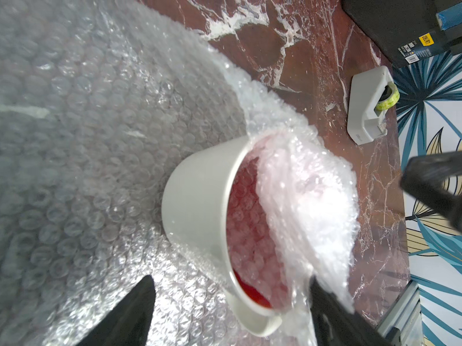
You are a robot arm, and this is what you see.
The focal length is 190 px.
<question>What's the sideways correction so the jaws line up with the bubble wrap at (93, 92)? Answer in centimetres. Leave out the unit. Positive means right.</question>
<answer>-8.6</answer>
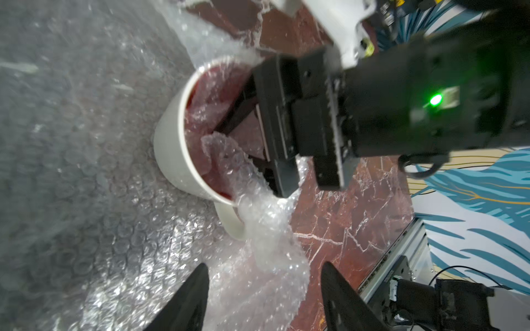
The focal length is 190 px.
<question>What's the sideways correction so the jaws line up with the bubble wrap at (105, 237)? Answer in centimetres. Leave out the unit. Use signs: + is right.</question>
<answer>-11.1</answer>
